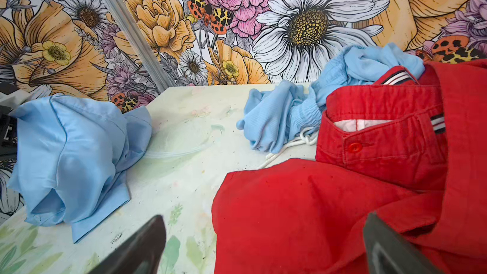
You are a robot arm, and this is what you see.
How far must the fingertips go to be at the cloth at column 70, row 154 (millimeters)? A rough figure will do.
433 millimeters

Along the gripper's axis, how far is the red garment at column 324, row 216 ahead of the jaws (millimeters)? A rough figure will do.
77 millimeters

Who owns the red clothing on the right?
I can't tell from the photo who owns it.

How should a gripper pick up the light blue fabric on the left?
Pinch a fold of it gently and lift slowly so it doesn't snag or drag.

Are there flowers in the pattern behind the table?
Yes, the backdrop is covered with large illustrated flowers.

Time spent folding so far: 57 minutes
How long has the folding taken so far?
57 minutes

